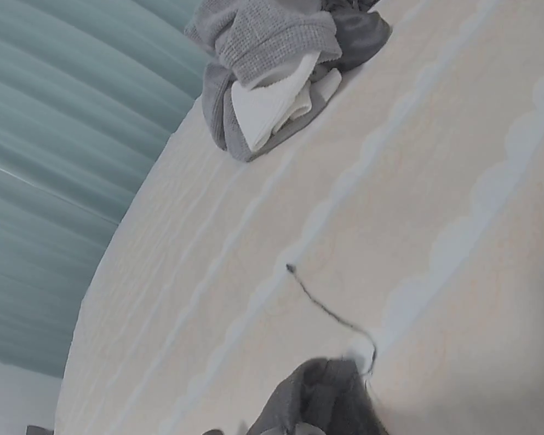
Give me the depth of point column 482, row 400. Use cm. Approximately 6.1 cm.
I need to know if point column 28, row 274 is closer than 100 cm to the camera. No.
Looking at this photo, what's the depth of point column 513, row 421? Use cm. Approximately 5.1 cm.
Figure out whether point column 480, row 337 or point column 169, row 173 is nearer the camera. Point column 480, row 337.
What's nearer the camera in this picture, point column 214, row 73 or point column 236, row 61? Point column 236, row 61.
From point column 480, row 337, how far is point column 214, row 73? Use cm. Approximately 34.6 cm.
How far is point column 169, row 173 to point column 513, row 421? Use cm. Approximately 72.7 cm.
